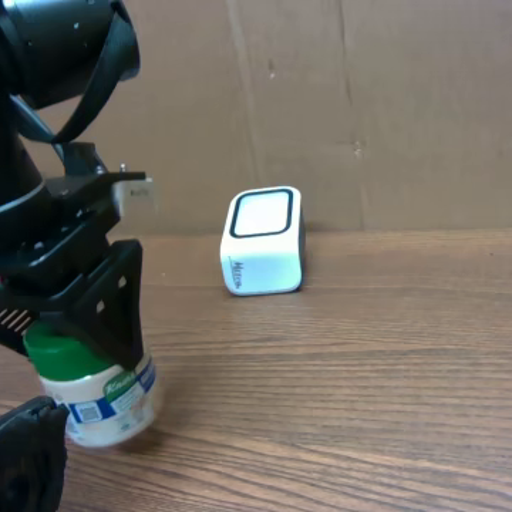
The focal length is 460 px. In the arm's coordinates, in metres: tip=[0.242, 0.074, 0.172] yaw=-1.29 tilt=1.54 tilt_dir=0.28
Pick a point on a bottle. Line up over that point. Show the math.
Bottle: pixel (108, 396)
Where the gripper would land: below the picture
Offset right in the picture: about -0.140 m
Offset up in the picture: about 0.145 m
Picture right, in the arm's axes = (cos(yaw), sin(yaw)) = (cos(-1.29), sin(-1.29)) = (0.277, -0.961)
Picture up, in the arm's axes = (-sin(yaw), cos(yaw)) = (0.961, 0.277)
Move = offset right * picture right + offset up * picture up = -0.140 * (0.277, -0.961) + 0.145 * (0.961, 0.277) = (0.101, 0.175) m
Goal = tip + move = (0.242, 0.074) + (0.101, 0.175) = (0.343, 0.249) m
Length of the move = sqrt(0.101^2 + 0.175^2) = 0.202 m
Lined up before the move (within 0.02 m)? 0.202 >= 0.02, so no
